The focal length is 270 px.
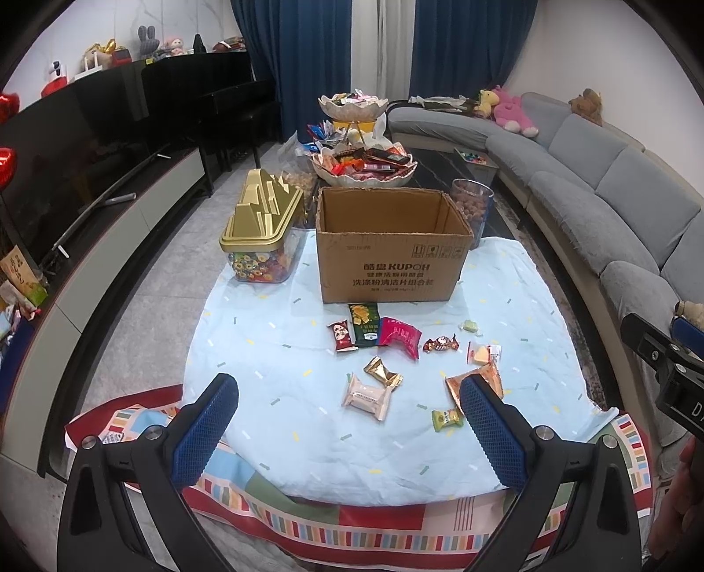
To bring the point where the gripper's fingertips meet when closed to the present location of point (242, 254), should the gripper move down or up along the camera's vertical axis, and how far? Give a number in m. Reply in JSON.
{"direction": "up", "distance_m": 0.115}

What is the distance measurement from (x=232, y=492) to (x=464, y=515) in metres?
0.349

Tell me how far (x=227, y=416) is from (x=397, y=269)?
35.6 cm

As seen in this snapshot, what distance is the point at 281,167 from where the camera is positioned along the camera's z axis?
0.602 m

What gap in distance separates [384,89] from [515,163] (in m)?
1.534

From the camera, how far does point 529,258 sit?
57.4 centimetres

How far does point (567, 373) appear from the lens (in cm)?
36.5

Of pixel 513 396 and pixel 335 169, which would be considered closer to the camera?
pixel 513 396

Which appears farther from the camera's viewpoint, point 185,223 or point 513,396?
point 185,223

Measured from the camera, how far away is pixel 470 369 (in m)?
0.391

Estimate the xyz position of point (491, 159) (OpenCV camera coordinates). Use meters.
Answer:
(1.043, -1.021, 1.589)

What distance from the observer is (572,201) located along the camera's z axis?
0.844 m

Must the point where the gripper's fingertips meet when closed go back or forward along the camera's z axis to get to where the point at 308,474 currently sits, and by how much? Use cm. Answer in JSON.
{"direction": "forward", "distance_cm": 16.0}

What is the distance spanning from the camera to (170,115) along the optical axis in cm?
120.0

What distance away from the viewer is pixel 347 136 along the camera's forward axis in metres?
0.932

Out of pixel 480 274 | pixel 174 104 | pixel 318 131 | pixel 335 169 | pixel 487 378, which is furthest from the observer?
pixel 174 104

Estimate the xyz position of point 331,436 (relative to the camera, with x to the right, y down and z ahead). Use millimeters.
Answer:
(-23, 183, 328)

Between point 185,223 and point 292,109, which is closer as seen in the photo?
point 185,223

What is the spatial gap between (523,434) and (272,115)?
2.746m

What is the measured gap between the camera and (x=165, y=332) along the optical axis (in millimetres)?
920

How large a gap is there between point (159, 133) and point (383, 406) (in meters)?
1.981

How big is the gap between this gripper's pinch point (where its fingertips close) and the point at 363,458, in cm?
24.7

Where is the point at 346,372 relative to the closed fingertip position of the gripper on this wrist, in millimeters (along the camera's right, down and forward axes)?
(-4, 75, 262)

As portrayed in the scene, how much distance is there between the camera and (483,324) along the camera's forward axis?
446 millimetres

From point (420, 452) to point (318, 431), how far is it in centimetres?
14.0

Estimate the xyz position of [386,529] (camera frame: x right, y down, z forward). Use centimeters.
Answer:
(5.8, 36.4, 30.8)

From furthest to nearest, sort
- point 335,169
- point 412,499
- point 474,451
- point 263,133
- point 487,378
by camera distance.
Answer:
1. point 263,133
2. point 335,169
3. point 487,378
4. point 474,451
5. point 412,499
